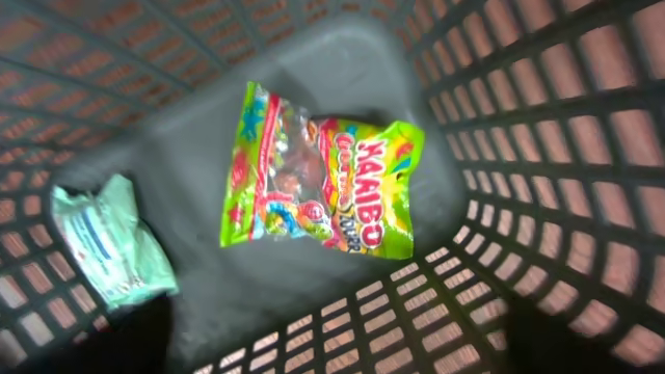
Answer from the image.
Right now, the pale green packet is 26 cm from the gripper tips.
Measured left/right from the fingertips, the basket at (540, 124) sits 11 cm right.
For the fingertips to be even with the basket, the arm must advance 11 cm.
